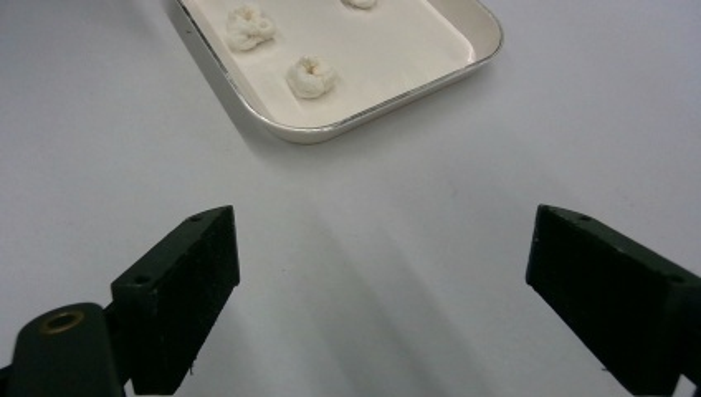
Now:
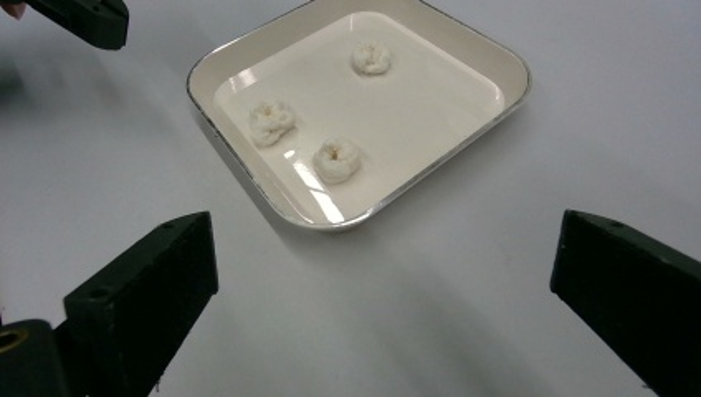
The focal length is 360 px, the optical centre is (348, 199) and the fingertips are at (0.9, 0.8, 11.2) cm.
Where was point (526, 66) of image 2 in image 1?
[500, 28]
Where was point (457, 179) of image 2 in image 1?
[420, 117]
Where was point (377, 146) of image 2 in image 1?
[351, 73]
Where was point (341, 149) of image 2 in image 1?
[319, 65]
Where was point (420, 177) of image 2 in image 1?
[390, 104]
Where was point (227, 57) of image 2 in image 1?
out of view
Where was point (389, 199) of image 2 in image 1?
[356, 117]
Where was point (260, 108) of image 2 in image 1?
[240, 10]
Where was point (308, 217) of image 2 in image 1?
[275, 123]
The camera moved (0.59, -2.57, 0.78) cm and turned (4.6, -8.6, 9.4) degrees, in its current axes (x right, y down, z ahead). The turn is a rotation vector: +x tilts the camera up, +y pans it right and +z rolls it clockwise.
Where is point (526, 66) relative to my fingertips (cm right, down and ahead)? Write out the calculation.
In image 1: (500, 28)
Lens distortion: small
Without the rotation = (500, 28) rotated by (-4.6, 8.6, -9.4) degrees = (531, 24)
Disparity in y = 24 - 66 = -42 px
Pixels from centre = 24 - 199 = -175 px
Depth = (focal length * move down - pixels from centre * move ahead) / disparity = (360 * (-2.57) - (-175) * 0.78) / (-42) = (-925.2 - (-136.5)) / (-42) = -788.7 / (-42) = 18.8 cm
Right of the camera = (x - centre x) * depth / focal length = (526 - 348) * 18.8 / 360 = 9.3 cm
Down from the camera = (y - centre y) * depth / focal length = (66 - 199) * 18.8 / 360 = -6.9 cm
Offset = (right, down, depth) - fingertips = (9.3, -6.9, 18.8) - (0.9, 0.8, 11.2) = (8.4, -7.7, 7.6) cm
Would the fingertips close on that exact spot? no
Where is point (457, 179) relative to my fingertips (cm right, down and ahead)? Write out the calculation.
In image 1: (420, 117)
Lens distortion: small
Without the rotation = (420, 117) rotated by (-4.6, 8.6, -9.4) degrees = (464, 129)
Disparity in y = 129 - 179 = -50 px
Pixels from centre = 129 - 199 = -70 px
Depth = (focal length * move down - pixels from centre * move ahead) / disparity = (360 * (-2.57) - (-70) * 0.78) / (-50) = (-925.2 - (-54.6)) / (-50) = -870.6 / (-50) = 17.4 cm
Right of the camera = (x - centre x) * depth / focal length = (457 - 348) * 17.4 / 360 = 5.3 cm
Down from the camera = (y - centre y) * depth / focal length = (179 - 199) * 17.4 / 360 = -1.0 cm
Offset = (right, down, depth) - fingertips = (5.3, -1.0, 17.4) - (0.9, 0.8, 11.2) = (4.4, -1.8, 6.2) cm
Would the fingertips close on that exact spot? no
